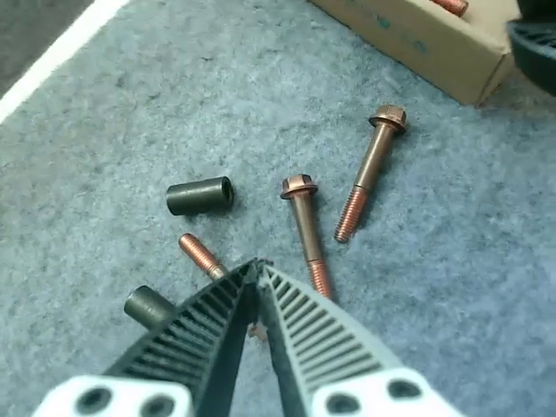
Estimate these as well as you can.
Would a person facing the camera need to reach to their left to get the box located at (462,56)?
Yes.

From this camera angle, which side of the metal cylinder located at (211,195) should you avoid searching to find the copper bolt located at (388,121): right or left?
Left.

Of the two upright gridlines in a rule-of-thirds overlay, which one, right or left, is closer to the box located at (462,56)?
Right.

